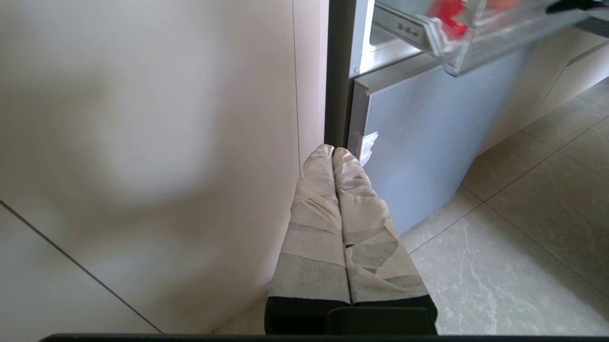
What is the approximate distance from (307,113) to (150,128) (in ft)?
0.921

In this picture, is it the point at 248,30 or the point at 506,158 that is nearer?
the point at 248,30

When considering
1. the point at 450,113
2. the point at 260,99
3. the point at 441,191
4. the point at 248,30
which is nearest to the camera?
the point at 248,30

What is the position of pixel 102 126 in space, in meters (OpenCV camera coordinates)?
(-0.253, -0.063, 0.389)

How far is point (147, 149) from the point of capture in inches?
17.54

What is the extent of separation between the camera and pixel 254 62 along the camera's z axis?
45.9 cm

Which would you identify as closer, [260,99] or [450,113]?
[260,99]

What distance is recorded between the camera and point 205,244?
660 mm

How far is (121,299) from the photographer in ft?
2.019

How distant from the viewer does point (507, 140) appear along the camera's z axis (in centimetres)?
154.1

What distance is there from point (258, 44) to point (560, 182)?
153.7 cm

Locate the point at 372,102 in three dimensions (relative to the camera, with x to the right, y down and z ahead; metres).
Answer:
(0.122, -0.132, 0.553)

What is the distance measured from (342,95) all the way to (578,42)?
1180mm

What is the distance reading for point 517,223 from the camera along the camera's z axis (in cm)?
124.2

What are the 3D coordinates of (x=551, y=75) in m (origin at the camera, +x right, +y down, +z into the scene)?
(0.991, -0.404, 1.232)

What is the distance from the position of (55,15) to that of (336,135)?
0.488m

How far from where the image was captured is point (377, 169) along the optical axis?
28.56 inches

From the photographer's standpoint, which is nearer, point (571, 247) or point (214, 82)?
point (214, 82)

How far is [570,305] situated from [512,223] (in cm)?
32.1

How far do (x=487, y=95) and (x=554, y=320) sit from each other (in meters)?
0.782

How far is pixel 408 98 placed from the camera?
60.6cm

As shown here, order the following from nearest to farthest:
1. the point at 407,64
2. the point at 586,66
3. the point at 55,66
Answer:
1. the point at 55,66
2. the point at 407,64
3. the point at 586,66

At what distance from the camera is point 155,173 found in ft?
1.565
